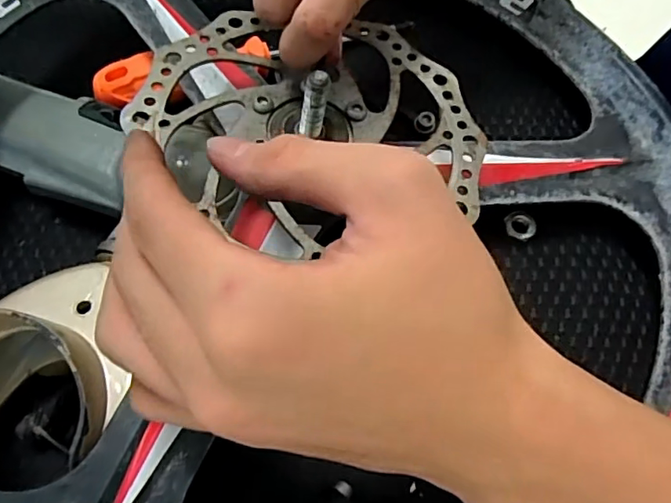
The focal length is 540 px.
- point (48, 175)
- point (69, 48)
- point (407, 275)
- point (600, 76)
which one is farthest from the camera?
point (69, 48)

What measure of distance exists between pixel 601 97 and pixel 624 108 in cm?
1.5

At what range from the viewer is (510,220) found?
0.30m

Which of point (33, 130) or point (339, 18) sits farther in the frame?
point (33, 130)

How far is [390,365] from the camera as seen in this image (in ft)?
0.42

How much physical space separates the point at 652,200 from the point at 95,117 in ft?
0.98

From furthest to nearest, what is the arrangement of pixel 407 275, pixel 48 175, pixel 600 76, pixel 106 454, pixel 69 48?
pixel 69 48 > pixel 600 76 > pixel 48 175 > pixel 106 454 > pixel 407 275

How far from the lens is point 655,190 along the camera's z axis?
0.970 feet

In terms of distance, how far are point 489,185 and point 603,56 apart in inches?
4.81

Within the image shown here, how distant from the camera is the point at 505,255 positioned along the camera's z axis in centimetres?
30.0

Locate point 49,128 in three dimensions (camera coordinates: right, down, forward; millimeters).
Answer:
(-157, -68, 289)

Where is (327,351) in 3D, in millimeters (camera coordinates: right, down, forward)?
(-2, 23, 122)

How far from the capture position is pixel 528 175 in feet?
0.93

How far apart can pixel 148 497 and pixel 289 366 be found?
0.357 feet

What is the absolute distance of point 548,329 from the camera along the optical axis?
0.29 metres

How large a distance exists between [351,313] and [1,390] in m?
0.21

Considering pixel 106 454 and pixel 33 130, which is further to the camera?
pixel 33 130

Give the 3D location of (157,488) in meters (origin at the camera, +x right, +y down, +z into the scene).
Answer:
(-0.064, 0.085, 0.191)

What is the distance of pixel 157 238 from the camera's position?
5.29 inches

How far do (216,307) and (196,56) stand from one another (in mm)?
166

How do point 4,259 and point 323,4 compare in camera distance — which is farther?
point 4,259

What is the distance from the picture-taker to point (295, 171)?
0.15m

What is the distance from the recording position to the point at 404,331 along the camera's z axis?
0.421 feet
